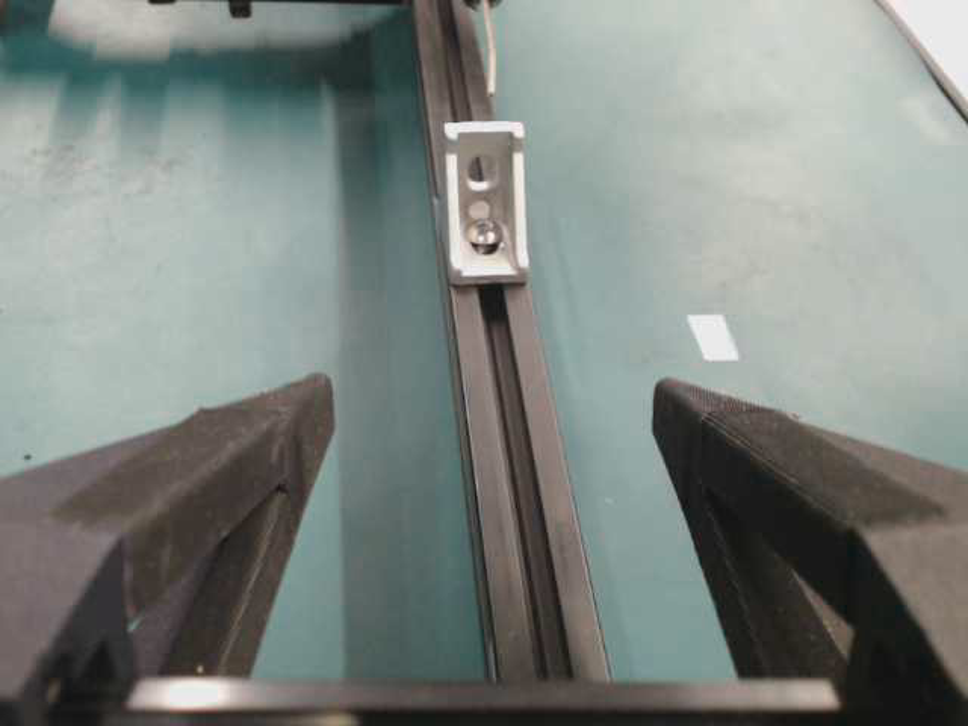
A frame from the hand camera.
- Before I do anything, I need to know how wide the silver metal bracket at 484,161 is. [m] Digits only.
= 0.018
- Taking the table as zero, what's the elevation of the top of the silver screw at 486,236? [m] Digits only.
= 0.042
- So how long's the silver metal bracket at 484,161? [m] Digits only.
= 0.037
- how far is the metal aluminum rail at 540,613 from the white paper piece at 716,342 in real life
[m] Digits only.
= 0.124
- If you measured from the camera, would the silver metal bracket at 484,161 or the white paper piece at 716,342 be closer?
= silver metal bracket
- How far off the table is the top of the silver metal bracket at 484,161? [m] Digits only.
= 0.063
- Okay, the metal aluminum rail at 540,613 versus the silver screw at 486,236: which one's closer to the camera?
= metal aluminum rail
